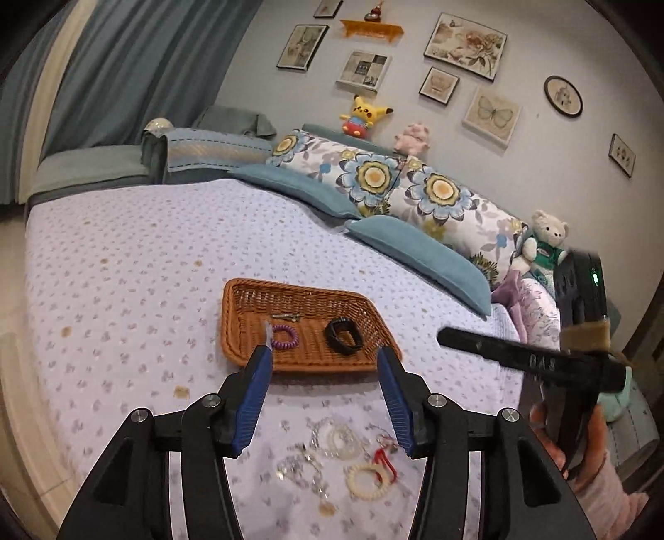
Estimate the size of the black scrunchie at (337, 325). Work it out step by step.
True size ≈ 6.9 cm
Edges: (334, 319), (352, 354)
Size in the image = sqrt((352 - 334)^2 + (354 - 319)^2) = 39 px
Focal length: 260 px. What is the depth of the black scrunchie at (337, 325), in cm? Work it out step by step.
Depth = focal length * true size / size in the image = 260 * 6.9 / 39 = 46.0 cm
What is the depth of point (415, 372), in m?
0.469
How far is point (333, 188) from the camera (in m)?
1.089
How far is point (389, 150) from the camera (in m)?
1.236
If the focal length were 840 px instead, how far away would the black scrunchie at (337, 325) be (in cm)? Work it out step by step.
Depth = focal length * true size / size in the image = 840 * 6.9 / 39 = 148.6 cm
